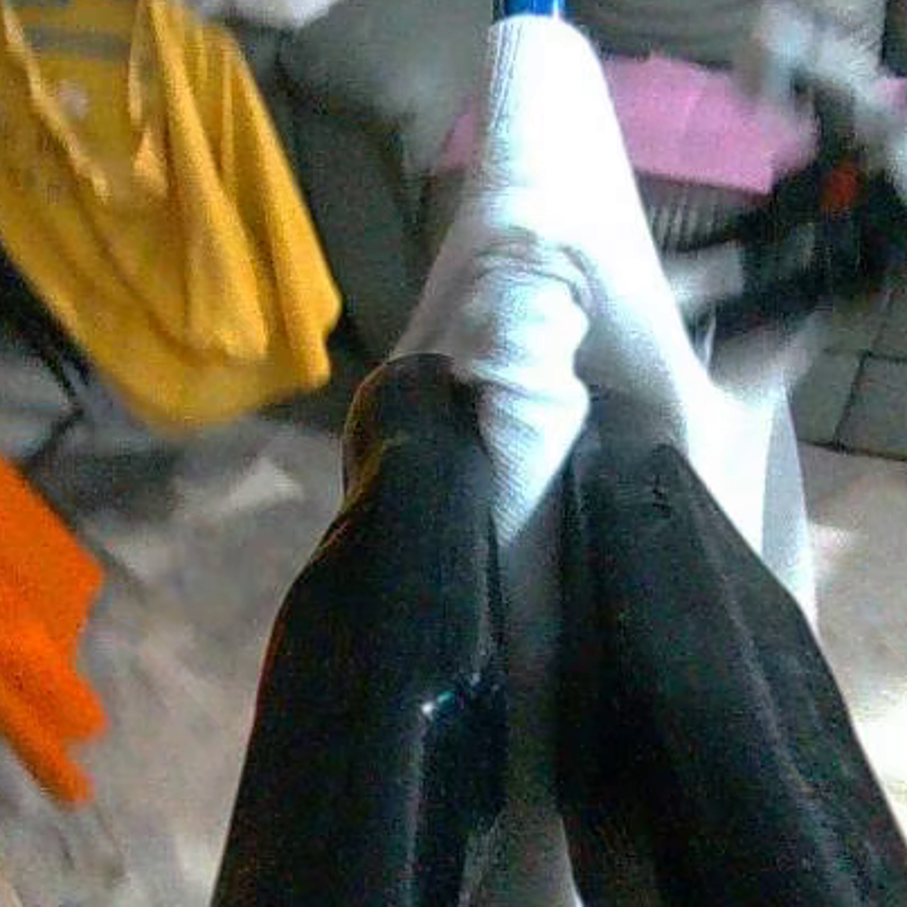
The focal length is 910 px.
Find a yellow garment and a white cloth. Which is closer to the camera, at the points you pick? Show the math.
Yellow garment: at (100, 120), depth ≈ 87.0 cm
White cloth: at (550, 304), depth ≈ 8.1 cm
Depths: 8.1 < 87.0
Closer to the camera: white cloth
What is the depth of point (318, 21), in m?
1.078
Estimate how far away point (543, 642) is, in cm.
7.1
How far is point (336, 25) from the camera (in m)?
1.066
